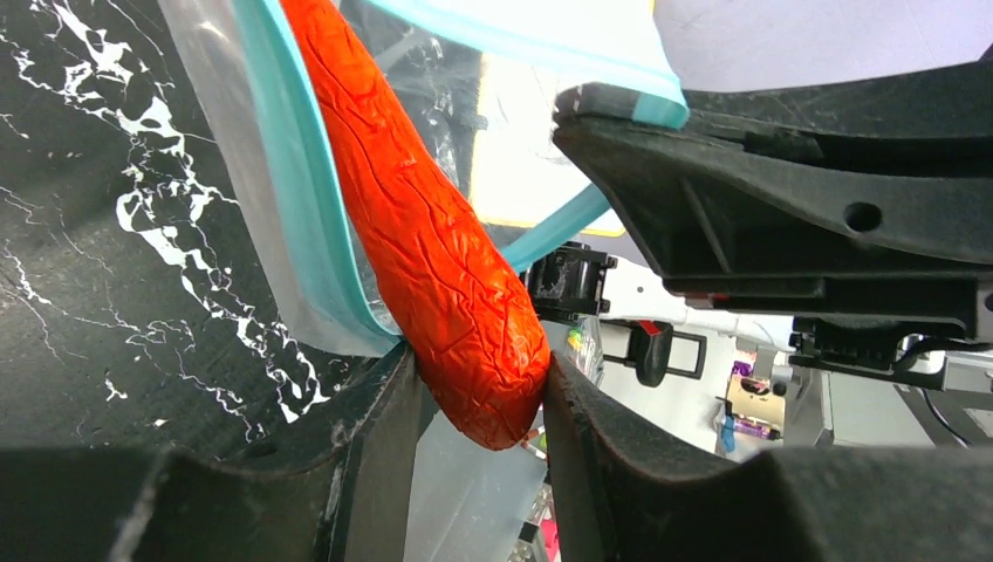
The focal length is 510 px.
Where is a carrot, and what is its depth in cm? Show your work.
Position in the image: (457, 299)
Edge pixels: (360, 241), (458, 193)
Apparent size = sqrt((458 - 360)^2 + (241 - 193)^2) = 109 px
Actual size: about 2.7 cm
Depth = focal length * actual size / apparent size = 510 * 2.7 / 109 = 12.6 cm
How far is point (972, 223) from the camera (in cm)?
12.4
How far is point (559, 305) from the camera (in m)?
0.526
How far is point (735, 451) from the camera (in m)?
2.670
